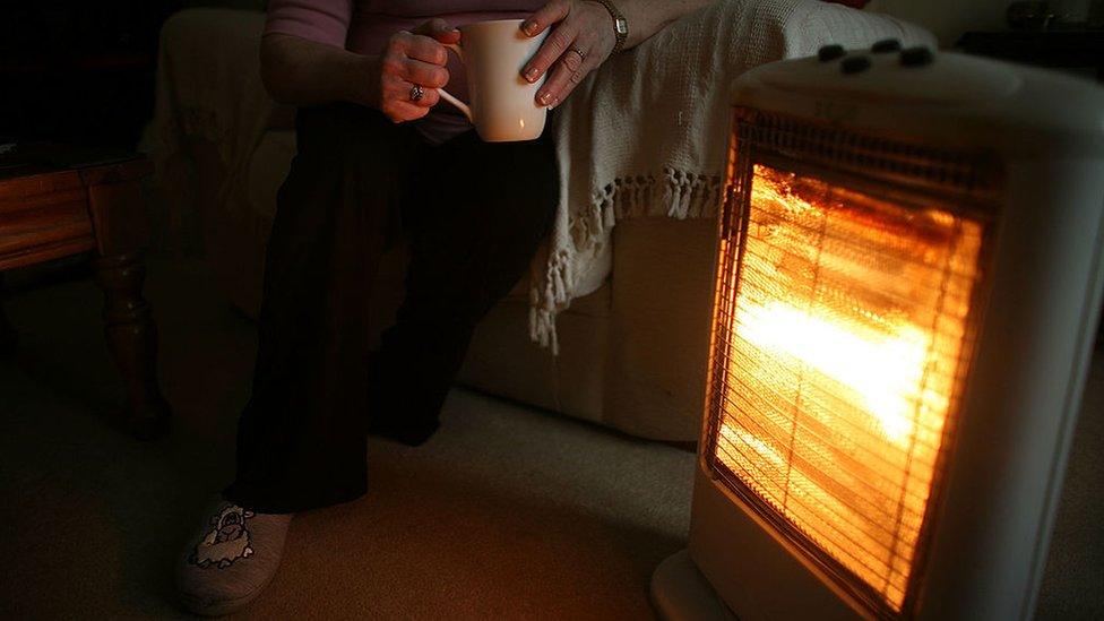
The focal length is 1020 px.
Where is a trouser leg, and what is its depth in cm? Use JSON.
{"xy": [321, 313], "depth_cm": 105.6}
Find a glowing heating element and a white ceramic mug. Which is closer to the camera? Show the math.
Glowing heating element: at (844, 368), depth ≈ 80.4 cm
White ceramic mug: at (499, 80), depth ≈ 94.4 cm
Compare the depths: 80.4 < 94.4
Answer: glowing heating element
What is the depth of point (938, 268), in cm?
72.0
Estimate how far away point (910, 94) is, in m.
0.709
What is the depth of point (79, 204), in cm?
119.2
